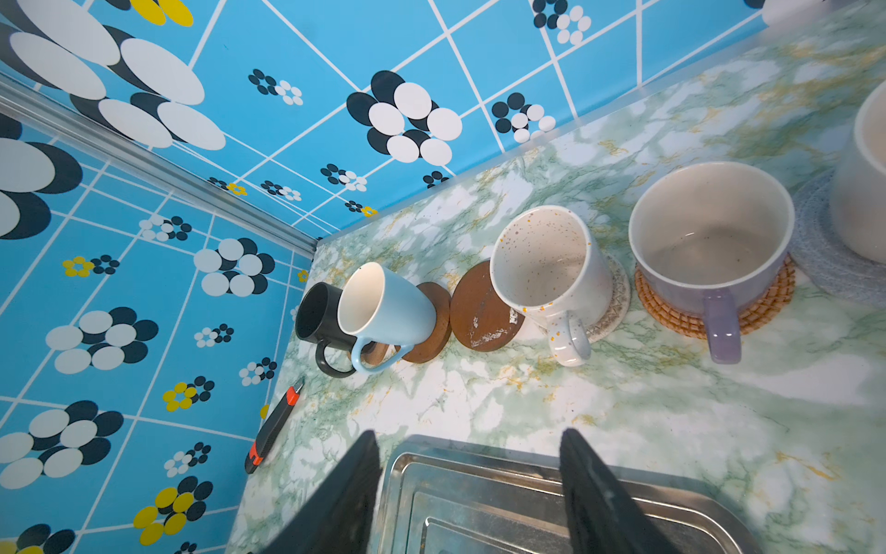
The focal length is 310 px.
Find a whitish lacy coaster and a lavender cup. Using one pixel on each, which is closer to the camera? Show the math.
Whitish lacy coaster: at (610, 320), depth ≈ 29.4 cm
Lavender cup: at (712, 220), depth ≈ 25.2 cm
Comparison: 25.2 < 29.4
Closer to the camera: lavender cup
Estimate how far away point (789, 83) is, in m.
0.286
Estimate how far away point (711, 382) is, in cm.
24.1
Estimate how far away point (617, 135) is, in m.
0.375
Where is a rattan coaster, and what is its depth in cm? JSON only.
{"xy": [767, 306], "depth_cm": 23.4}
